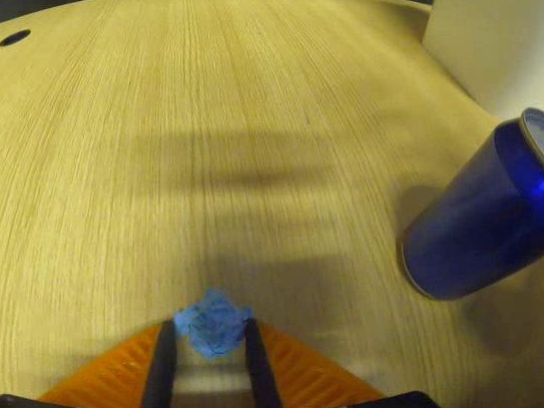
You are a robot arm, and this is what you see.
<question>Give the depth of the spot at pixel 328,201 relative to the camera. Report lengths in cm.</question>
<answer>It's roughly 19.4 cm from the lens.</answer>
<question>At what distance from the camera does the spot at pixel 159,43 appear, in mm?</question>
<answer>Its depth is about 275 mm.</answer>
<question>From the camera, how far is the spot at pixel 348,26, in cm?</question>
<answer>I'd estimate 34.4 cm.</answer>
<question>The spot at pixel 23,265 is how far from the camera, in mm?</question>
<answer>It's roughly 143 mm from the lens.</answer>
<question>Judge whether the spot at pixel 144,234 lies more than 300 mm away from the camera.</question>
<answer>no</answer>
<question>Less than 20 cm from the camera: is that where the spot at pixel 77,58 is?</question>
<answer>no</answer>
